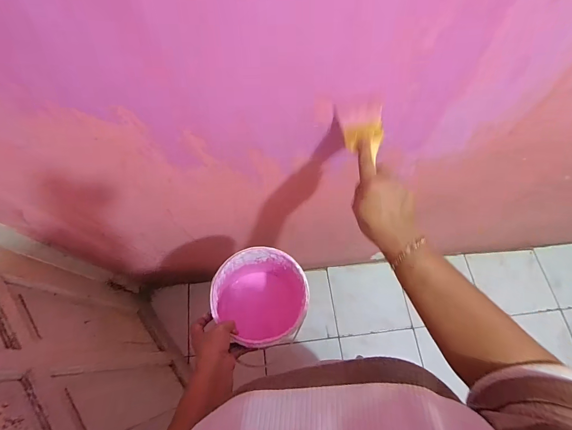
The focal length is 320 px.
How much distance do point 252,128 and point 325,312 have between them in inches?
36.12

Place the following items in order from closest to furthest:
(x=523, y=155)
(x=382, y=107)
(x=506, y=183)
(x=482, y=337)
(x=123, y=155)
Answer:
(x=482, y=337), (x=382, y=107), (x=123, y=155), (x=523, y=155), (x=506, y=183)

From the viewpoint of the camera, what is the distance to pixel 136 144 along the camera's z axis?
50.1cm

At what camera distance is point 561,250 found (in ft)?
4.208

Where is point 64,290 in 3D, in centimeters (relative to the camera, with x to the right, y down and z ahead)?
(-56.5, 19.2, 80.5)

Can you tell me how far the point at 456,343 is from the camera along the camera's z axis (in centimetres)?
36.0

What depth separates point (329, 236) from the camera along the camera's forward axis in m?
1.117

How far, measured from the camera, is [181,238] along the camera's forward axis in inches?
33.69

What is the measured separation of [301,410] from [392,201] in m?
0.272

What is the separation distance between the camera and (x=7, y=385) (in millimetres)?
455

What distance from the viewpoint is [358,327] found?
47.56 inches

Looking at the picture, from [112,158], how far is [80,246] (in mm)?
415

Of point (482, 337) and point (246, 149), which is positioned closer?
point (482, 337)

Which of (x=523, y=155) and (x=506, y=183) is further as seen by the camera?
(x=506, y=183)

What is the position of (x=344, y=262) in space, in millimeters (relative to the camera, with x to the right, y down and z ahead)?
(211, 171, 1144)

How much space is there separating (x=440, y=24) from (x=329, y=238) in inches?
32.39

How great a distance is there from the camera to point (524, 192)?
82.2cm

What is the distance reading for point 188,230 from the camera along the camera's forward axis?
829 mm

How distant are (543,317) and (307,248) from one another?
0.938m

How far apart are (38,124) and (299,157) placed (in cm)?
40.0

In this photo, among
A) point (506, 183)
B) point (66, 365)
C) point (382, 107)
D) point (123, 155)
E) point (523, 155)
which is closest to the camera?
point (382, 107)

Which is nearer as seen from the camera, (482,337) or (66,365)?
(482,337)

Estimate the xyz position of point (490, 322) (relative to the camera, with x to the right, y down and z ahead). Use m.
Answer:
(0.220, 0.115, 0.339)
